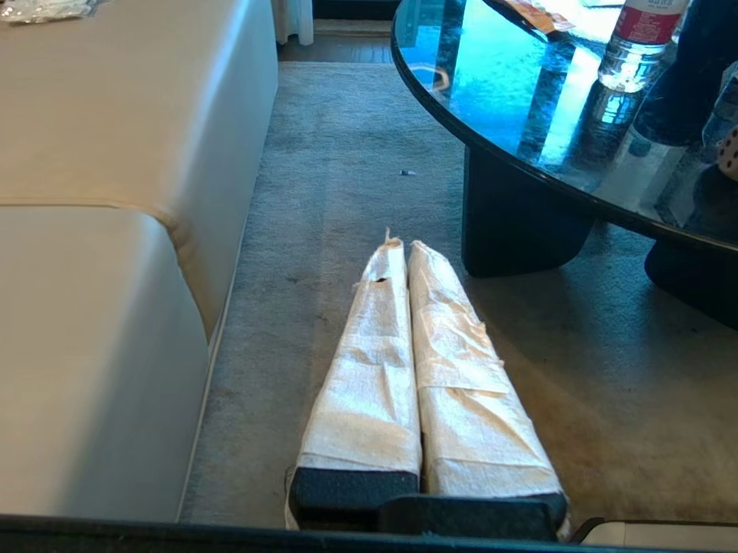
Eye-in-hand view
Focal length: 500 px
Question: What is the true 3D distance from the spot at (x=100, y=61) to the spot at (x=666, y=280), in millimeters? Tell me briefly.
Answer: Approximately 1057 mm.

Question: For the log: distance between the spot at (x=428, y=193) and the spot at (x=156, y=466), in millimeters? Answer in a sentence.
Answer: I get 893 mm.

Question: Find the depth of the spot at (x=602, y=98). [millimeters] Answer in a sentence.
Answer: That's 638 mm.

